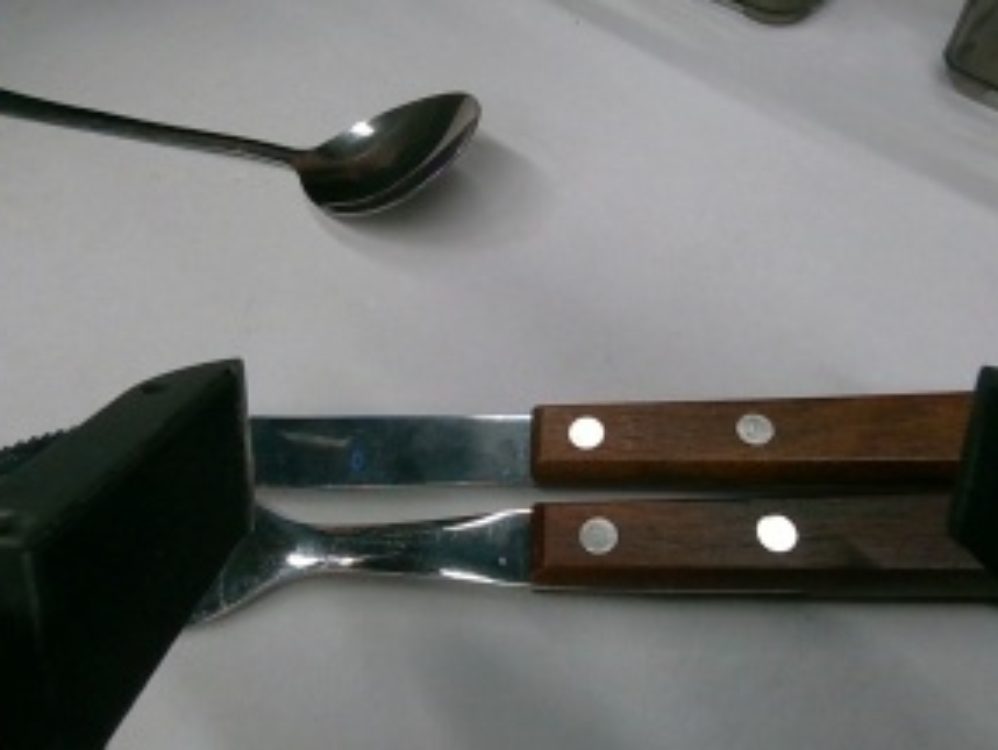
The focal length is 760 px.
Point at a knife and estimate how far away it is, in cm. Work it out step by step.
Pixel: (863, 441)
Edge pixels: (612, 406), (612, 486)
Apparent size = 486 - 406 = 80 px
Actual size: about 1.3 cm
Depth = focal length * actual size / apparent size = 760 * 1.3 / 80 = 12.3 cm
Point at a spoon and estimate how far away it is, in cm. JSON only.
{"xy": [368, 169], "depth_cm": 17.0}
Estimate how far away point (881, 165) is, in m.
0.170
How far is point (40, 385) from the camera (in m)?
0.152
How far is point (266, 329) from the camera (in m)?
0.155
